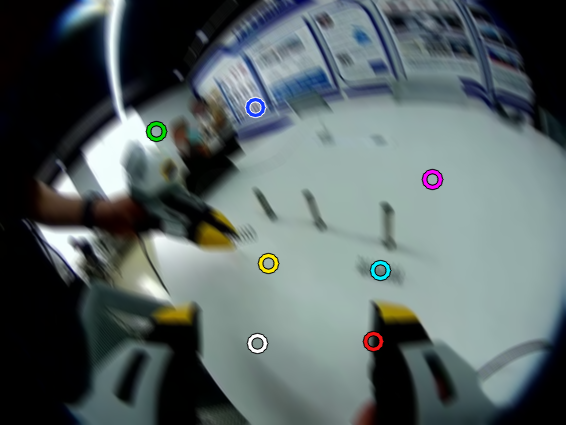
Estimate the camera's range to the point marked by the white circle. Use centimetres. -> 17.4 cm
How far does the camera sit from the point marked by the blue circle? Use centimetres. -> 282.7 cm
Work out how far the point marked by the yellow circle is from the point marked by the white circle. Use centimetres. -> 11.7 cm
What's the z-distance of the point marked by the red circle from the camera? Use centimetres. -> 7.9 cm
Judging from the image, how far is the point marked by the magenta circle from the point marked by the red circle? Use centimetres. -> 30.1 cm
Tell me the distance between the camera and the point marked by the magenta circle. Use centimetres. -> 24.7 cm
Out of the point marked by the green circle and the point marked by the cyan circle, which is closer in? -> the point marked by the cyan circle
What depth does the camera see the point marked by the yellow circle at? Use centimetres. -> 26.3 cm
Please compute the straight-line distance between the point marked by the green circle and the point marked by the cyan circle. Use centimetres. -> 482.2 cm
